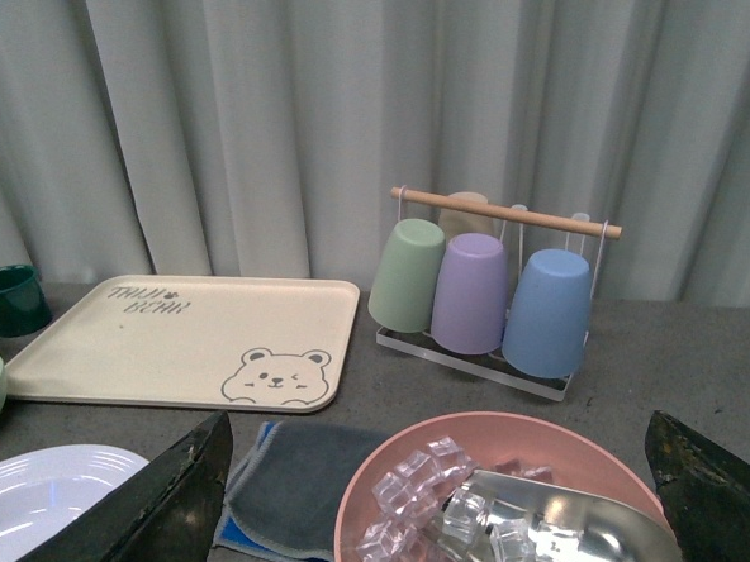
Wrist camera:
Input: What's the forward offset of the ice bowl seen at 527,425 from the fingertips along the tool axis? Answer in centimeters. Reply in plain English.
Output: The approach-axis offset between the TCP and the ice bowl seen at 527,425 is 19.8 centimeters.
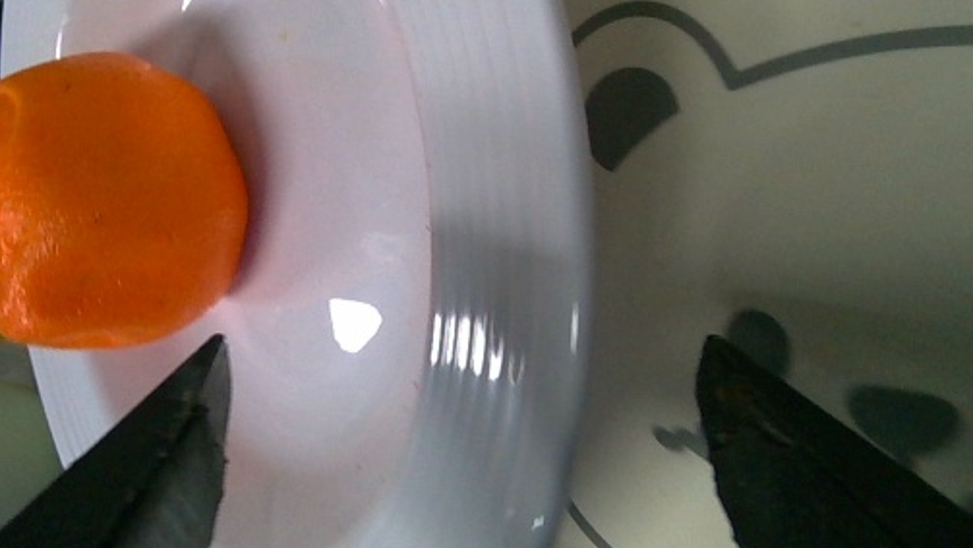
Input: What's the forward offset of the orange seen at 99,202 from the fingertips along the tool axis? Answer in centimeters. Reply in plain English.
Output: The approach-axis offset between the TCP and the orange seen at 99,202 is 6.1 centimeters.
